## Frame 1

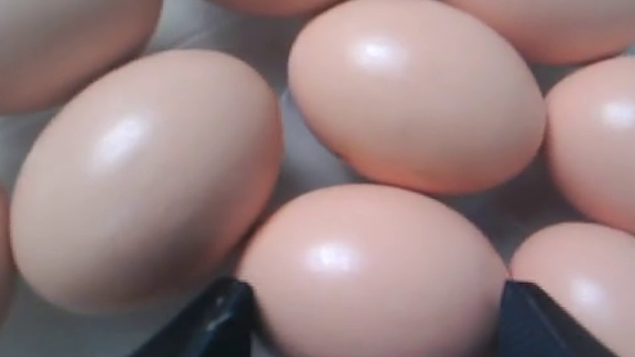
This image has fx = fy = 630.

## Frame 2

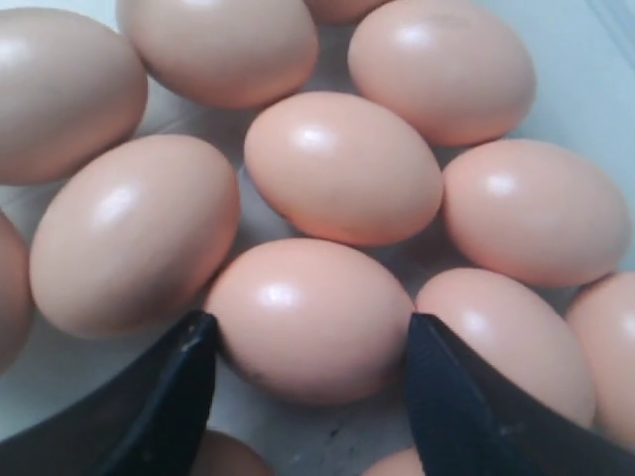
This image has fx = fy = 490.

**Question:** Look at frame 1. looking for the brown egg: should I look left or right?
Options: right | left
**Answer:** left

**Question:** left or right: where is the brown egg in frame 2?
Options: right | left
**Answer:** left

